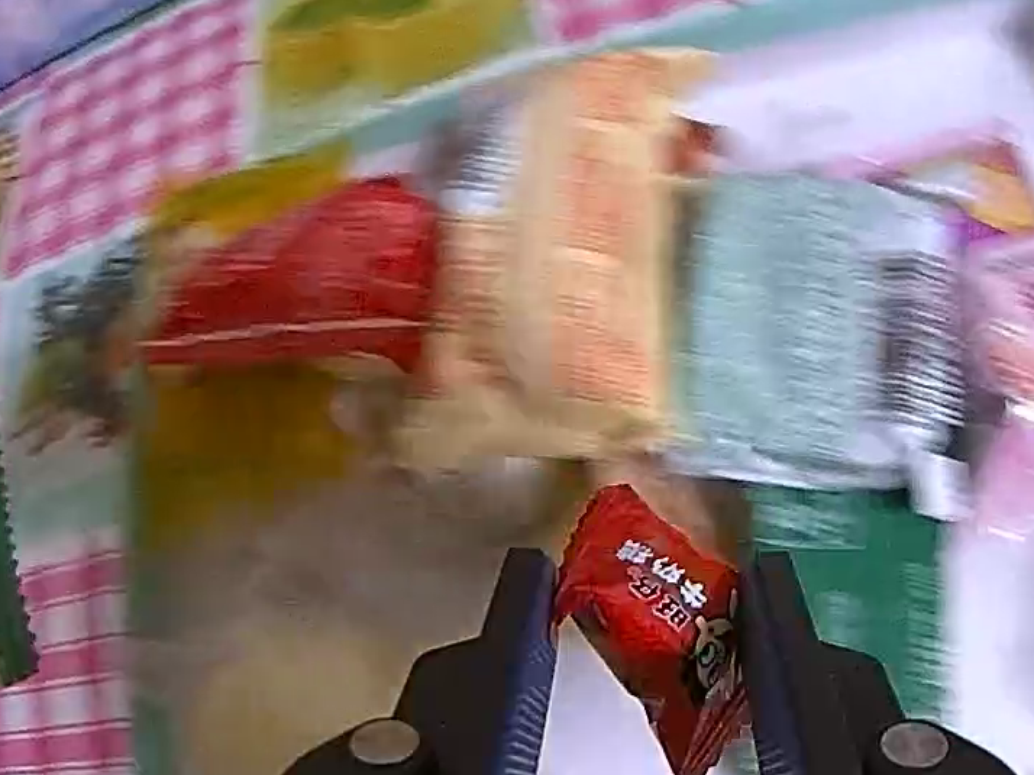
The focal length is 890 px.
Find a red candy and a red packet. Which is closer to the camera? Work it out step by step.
Red candy: pixel (335, 277), depth ≈ 18.1 cm
Red packet: pixel (640, 590), depth ≈ 11.9 cm
Depths: 11.9 < 18.1
Closer: red packet
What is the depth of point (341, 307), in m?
0.182
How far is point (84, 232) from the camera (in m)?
0.299
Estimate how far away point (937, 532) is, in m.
0.177
